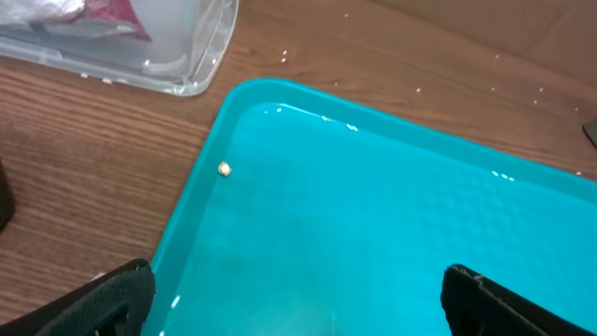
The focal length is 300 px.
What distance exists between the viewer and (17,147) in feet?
0.58

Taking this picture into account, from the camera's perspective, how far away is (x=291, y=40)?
34.3 centimetres

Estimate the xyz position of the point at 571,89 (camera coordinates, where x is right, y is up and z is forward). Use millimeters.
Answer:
(459, 135, 507)

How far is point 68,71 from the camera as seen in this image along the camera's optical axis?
222mm

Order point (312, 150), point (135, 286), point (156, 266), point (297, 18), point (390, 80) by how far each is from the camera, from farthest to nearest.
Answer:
1. point (297, 18)
2. point (390, 80)
3. point (312, 150)
4. point (156, 266)
5. point (135, 286)

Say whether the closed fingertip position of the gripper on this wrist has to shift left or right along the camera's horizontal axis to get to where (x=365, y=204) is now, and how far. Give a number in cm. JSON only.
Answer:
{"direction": "right", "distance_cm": 4.9}

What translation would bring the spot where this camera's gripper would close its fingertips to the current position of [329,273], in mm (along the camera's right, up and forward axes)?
(19, -29, 87)

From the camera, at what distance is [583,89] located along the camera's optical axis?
0.52 metres

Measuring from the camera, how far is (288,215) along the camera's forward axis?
0.653 feet

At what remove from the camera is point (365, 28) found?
41.8 centimetres

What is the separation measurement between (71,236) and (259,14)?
305 mm

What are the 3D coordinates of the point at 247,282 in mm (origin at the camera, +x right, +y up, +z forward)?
(-29, -62, 166)

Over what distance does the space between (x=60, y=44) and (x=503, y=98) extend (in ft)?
1.62

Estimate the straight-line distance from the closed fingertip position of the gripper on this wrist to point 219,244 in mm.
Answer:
91

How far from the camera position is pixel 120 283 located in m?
0.08

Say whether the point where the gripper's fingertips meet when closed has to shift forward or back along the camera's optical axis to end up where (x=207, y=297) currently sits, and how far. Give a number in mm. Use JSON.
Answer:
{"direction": "forward", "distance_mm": 60}

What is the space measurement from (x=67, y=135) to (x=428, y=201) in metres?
0.26

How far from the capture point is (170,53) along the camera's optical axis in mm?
227

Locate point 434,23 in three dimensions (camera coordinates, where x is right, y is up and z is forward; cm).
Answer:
(22.6, 24.5, 50.6)

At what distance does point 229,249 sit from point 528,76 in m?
0.56

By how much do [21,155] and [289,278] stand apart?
0.17 meters

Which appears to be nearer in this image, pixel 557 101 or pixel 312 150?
pixel 312 150

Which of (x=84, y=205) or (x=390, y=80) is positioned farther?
(x=390, y=80)

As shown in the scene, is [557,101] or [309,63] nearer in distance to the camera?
[309,63]

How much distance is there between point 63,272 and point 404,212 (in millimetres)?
213

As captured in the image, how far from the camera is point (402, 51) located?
1.339 feet

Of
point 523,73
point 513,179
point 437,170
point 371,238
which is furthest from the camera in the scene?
point 523,73
